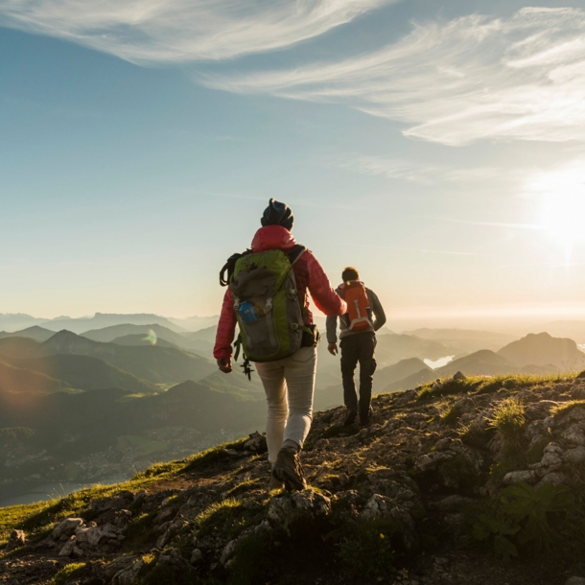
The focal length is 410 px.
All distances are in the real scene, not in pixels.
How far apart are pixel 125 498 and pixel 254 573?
564cm

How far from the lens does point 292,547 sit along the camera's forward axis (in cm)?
480

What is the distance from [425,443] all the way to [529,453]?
202 centimetres

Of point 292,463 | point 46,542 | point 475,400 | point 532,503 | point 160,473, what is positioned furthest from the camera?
point 160,473

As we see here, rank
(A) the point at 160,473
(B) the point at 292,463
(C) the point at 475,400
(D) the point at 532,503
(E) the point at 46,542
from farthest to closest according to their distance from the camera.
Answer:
(A) the point at 160,473 → (C) the point at 475,400 → (E) the point at 46,542 → (B) the point at 292,463 → (D) the point at 532,503

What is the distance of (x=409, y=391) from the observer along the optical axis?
13.6m

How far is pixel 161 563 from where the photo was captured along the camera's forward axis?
4766 mm

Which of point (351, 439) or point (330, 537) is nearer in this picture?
point (330, 537)

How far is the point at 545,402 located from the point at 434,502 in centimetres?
274

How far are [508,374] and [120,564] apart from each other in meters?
11.2

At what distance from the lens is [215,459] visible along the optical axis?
12570mm

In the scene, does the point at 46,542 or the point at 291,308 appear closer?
the point at 291,308

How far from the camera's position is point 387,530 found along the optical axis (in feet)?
15.4

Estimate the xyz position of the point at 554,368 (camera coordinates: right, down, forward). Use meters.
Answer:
(6.95, 2.02, 10.77)

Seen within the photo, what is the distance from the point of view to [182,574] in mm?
4660

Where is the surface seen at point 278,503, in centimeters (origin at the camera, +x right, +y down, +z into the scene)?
(-18, 267, 515)

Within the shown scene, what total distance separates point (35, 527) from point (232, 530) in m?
7.19

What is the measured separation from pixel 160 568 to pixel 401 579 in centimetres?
270

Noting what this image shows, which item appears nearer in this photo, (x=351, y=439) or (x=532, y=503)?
(x=532, y=503)

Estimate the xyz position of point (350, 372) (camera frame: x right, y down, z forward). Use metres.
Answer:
(1.60, 2.21, 11.20)

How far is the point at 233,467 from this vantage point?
37.3 feet

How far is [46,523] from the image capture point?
960cm

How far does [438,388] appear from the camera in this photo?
12445 mm
